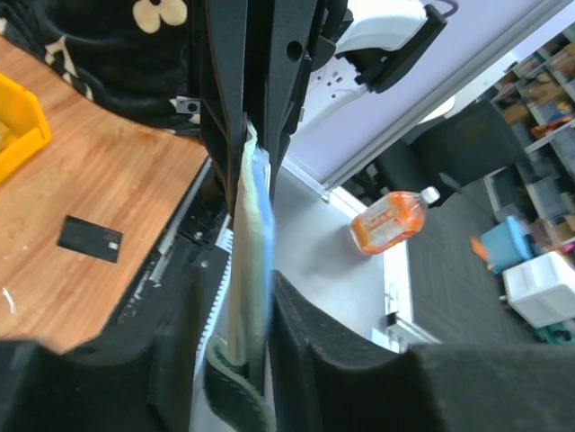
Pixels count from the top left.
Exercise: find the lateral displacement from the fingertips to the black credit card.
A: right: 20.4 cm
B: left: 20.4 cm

B

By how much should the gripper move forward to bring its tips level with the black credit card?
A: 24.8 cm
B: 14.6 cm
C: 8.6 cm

A

